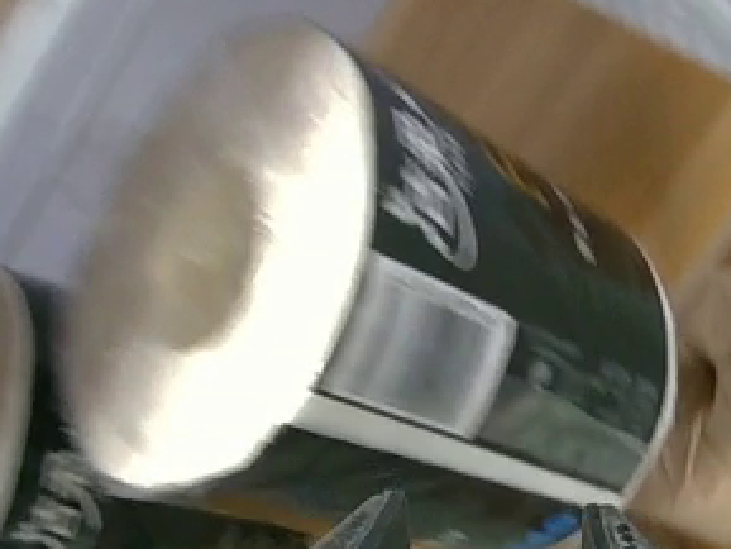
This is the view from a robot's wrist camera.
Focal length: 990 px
1. From this vantage point, how far off is pixel (x=107, y=504) in centimetres?
27.2 centimeters.
2. From this vantage point, how far off is pixel (x=717, y=84) in centimetres?
25.3 centimeters.
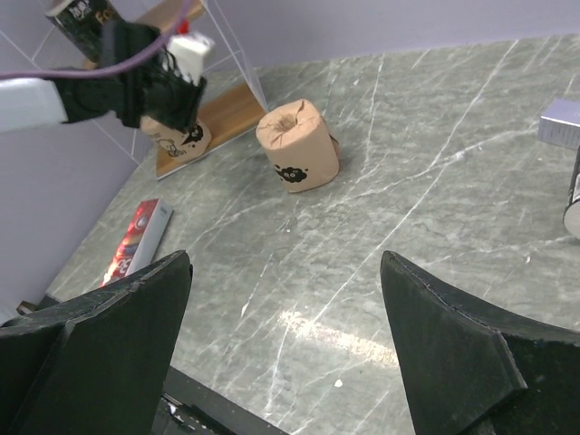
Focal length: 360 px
3. From this vantage point, how far off is pixel (x=72, y=333) in centimetres?
7.2 centimeters.
4. From this vantage point, how far off is pixel (x=26, y=395) in centimetres?
6.3 centimeters.
